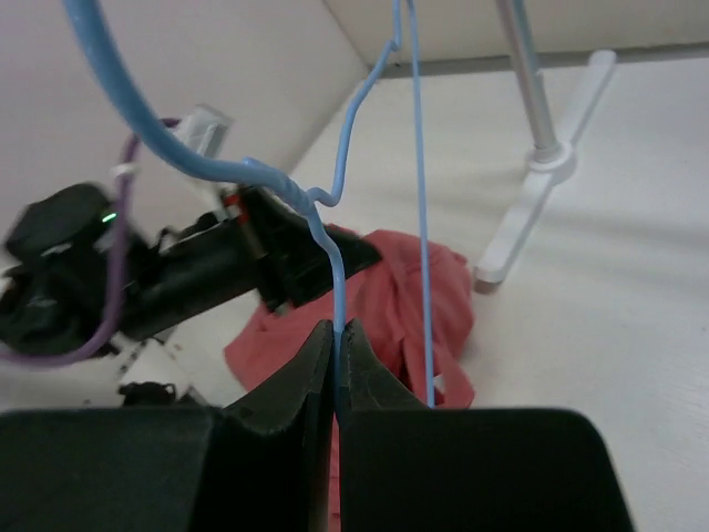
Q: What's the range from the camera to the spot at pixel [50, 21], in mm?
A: Maybe 619 mm.
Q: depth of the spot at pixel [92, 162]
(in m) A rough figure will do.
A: Depth: 0.70 m.
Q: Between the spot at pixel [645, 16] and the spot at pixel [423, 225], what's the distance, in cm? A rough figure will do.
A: That's roughly 39 cm.
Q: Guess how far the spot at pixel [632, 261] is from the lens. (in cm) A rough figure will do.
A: It's 43 cm away.
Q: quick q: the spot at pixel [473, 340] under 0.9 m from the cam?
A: Yes
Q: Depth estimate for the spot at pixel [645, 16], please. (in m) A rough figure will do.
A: Maybe 0.56 m.
